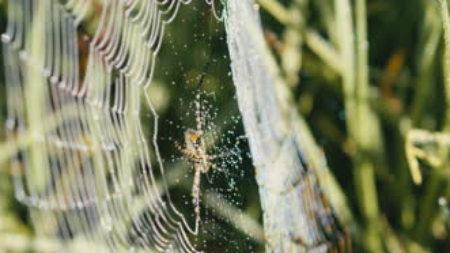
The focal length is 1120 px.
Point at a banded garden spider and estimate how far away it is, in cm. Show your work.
Pixel: (199, 155)
Opposite edges: (196, 230), (197, 94)
Span in the image = sqrt((197 - 196)^2 + (230 - 94)^2) = 136 px
Actual span: about 3.8 cm
Distance from the camera = focal length * actual span / span in the image = 1120 * 3.8 / 136 = 31.3 cm
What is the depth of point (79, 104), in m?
0.344
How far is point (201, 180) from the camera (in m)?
0.324
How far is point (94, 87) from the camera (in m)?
0.337
